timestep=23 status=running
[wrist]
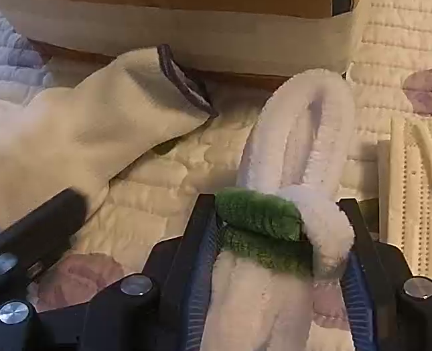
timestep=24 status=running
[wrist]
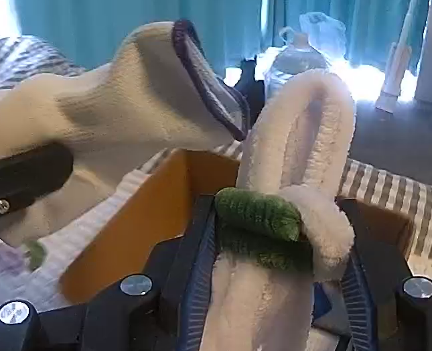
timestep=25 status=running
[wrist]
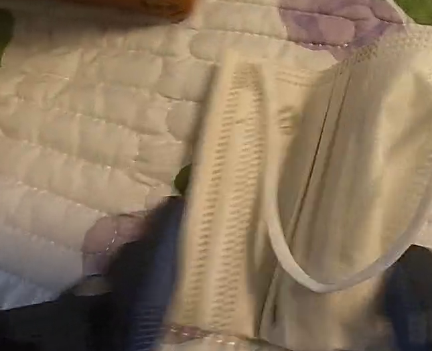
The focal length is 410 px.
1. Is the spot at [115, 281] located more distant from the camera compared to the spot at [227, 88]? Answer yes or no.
No.
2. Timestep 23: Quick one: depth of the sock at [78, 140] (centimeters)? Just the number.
17.2
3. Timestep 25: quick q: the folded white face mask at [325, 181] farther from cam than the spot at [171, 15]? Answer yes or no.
No.
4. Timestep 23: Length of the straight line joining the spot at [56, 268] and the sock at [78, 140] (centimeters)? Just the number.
6.1
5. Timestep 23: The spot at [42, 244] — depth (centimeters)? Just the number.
13.7
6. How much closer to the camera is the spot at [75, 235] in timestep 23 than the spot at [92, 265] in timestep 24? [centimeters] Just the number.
12.7
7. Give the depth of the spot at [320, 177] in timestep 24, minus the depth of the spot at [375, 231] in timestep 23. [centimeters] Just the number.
-4.3
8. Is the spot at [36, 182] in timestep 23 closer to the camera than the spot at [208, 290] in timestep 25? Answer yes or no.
No.
